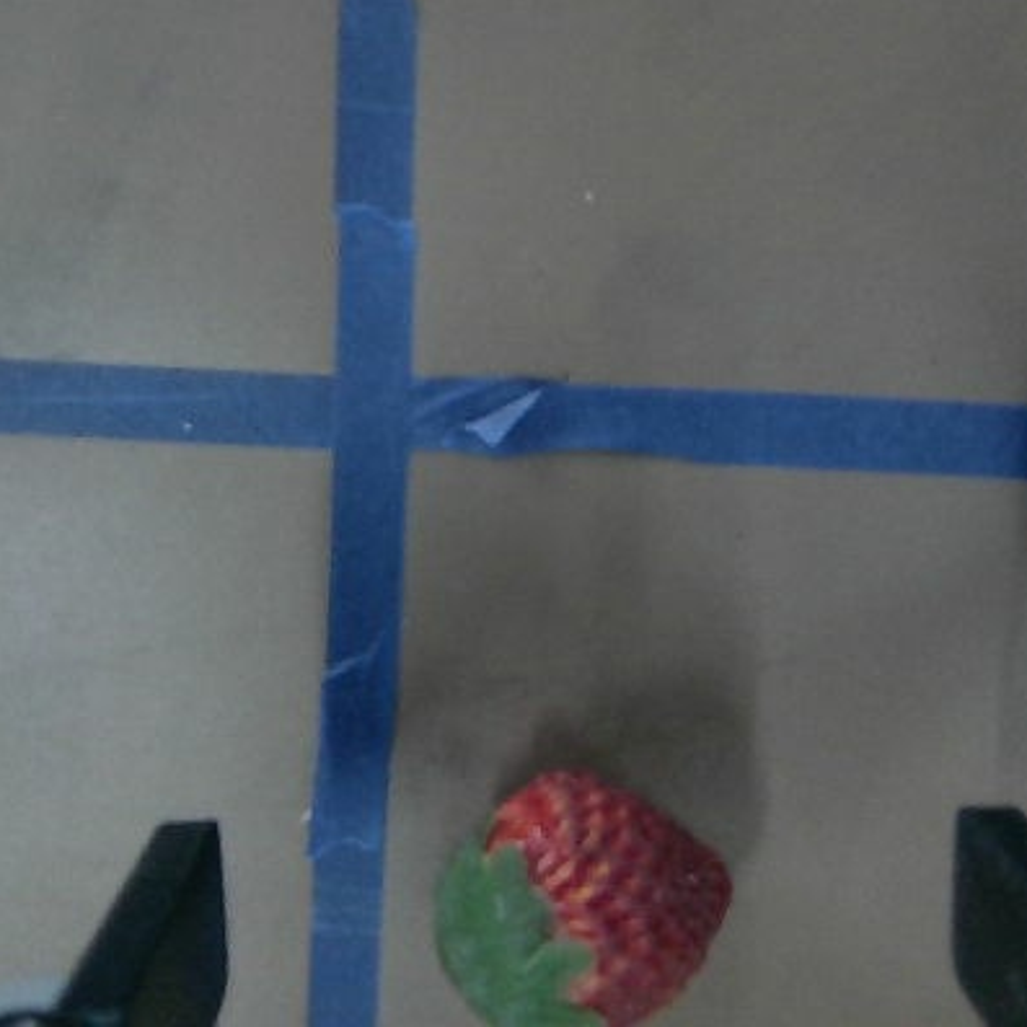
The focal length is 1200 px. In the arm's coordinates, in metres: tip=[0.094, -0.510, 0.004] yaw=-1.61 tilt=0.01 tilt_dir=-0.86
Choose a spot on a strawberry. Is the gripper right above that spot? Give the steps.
Strawberry: at (585, 893)
Going straight down, the gripper lands at: (581, 842)
Gap right in the image ≈ 0.000 m
Gap up in the image ≈ 0.000 m
Image right, in the arm's axes = (cos(yaw), sin(yaw)) = (cos(-1.61), sin(-1.61)) = (-0.039, -0.999)
Image up, in the arm's axes = (-sin(yaw), cos(yaw)) = (0.999, -0.039)
Move = gap right × image right + gap up × image up = 0.000 × (-0.039, -0.999) + 0.000 × (0.999, -0.039) = (0.000, 0.000) m
New position = tip + move = (0.094, -0.510) + (0.000, 0.000) = (0.094, -0.510) m
Distance to move = √(0.000² + 0.000²) = 0.000 m
Lined up (within 0.02 m)? 0.000 < 0.02, so yes
